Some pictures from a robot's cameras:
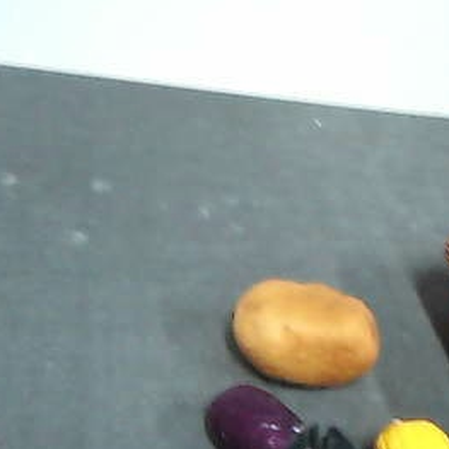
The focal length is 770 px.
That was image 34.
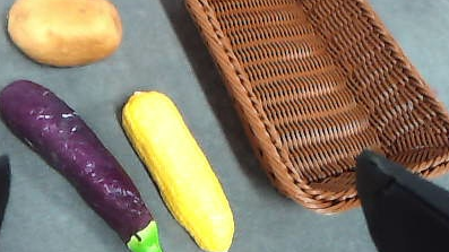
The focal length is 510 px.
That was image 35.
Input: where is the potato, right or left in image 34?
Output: Right
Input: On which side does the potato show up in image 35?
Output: Left
